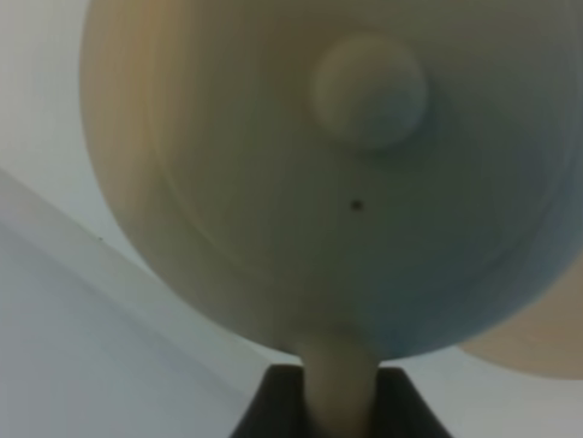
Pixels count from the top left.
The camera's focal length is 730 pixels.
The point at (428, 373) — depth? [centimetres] 37.9 cm or so.
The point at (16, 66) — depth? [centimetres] 30.7 cm or so.
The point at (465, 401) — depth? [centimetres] 38.8 cm or so.
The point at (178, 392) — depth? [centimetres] 42.4 cm or so.
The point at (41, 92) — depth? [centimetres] 31.4 cm or so.
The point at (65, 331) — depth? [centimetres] 39.6 cm or so.
